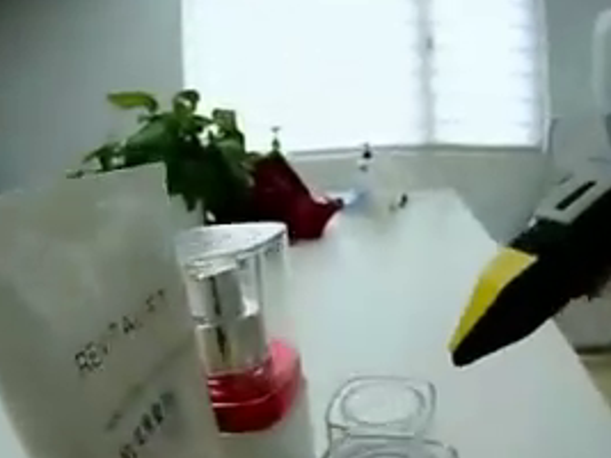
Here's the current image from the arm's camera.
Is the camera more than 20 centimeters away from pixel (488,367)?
Yes

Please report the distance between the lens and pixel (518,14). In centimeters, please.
215.4 centimeters

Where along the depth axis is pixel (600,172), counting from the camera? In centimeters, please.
18.3 centimeters

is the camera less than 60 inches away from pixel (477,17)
No

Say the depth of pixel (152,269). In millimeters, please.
94 millimeters

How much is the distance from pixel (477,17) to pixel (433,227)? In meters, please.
1.674 meters

